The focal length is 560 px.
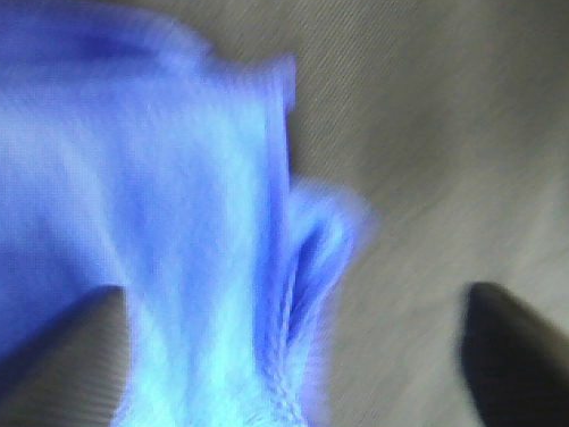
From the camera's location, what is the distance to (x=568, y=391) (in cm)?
8.1

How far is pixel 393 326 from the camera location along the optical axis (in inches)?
10.45

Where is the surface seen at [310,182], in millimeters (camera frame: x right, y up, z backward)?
(10, 12, -219)

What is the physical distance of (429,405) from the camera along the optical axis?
11.53 inches

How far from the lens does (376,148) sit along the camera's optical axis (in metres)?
0.237

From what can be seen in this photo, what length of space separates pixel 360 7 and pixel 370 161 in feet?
0.207

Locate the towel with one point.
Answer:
[161,214]

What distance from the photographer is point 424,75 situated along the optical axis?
0.244 metres

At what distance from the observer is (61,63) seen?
0.515 ft

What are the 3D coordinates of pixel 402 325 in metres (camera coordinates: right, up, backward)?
(0.056, -0.053, -0.269)

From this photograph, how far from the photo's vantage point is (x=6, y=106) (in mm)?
151

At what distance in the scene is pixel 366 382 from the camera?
262 millimetres

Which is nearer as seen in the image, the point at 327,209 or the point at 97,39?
the point at 97,39

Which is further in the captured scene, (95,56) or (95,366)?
(95,56)

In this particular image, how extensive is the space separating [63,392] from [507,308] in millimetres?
77

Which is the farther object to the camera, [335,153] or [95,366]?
[335,153]

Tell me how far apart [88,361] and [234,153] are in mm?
103

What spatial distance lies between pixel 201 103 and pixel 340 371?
0.136 metres
